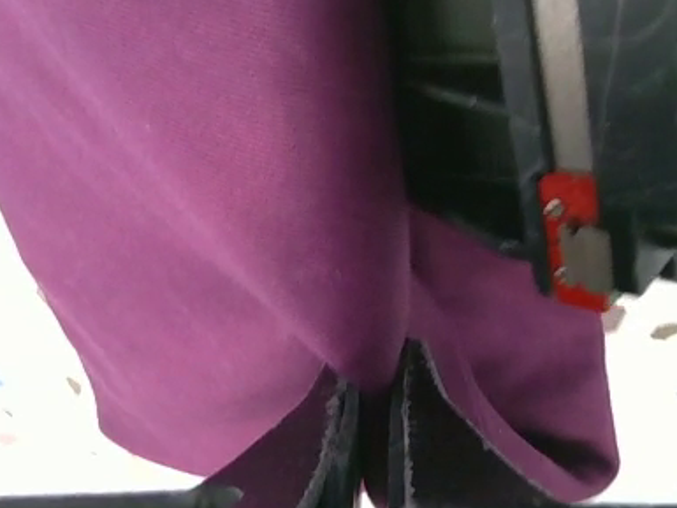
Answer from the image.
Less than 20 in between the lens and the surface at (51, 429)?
Yes.
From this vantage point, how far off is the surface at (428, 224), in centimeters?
13.3 cm.
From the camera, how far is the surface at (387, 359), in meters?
0.120 m.
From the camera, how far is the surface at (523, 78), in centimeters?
7.6 cm.
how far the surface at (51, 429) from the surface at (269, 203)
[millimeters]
278 mm.
